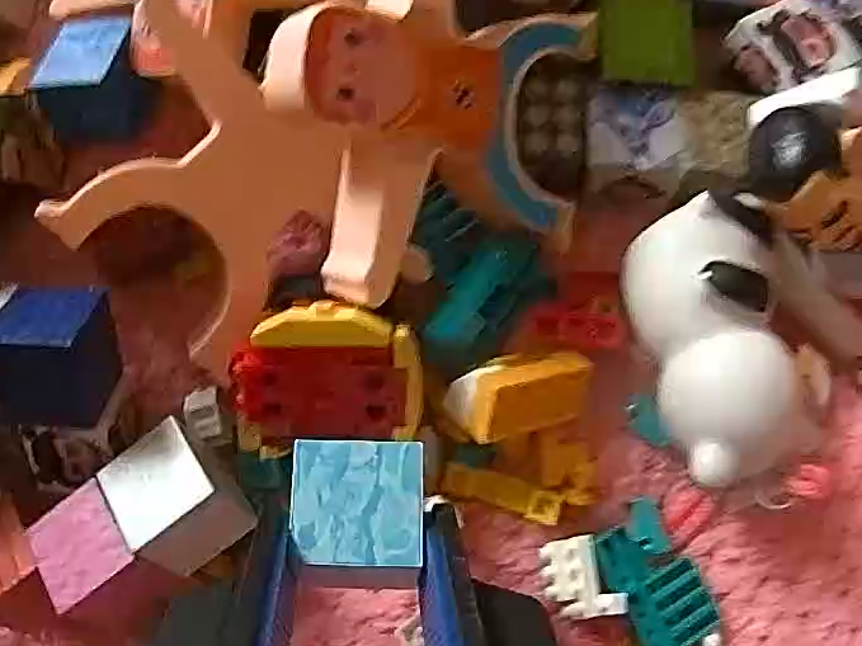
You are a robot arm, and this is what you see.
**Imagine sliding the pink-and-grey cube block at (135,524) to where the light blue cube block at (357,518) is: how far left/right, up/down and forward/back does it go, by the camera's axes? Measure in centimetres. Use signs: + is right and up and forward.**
[4.2, 0.8, -2.4]

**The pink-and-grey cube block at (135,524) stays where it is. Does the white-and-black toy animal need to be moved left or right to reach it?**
left

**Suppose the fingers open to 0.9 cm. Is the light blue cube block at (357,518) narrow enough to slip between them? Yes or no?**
no

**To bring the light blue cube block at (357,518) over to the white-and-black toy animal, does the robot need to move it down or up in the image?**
up

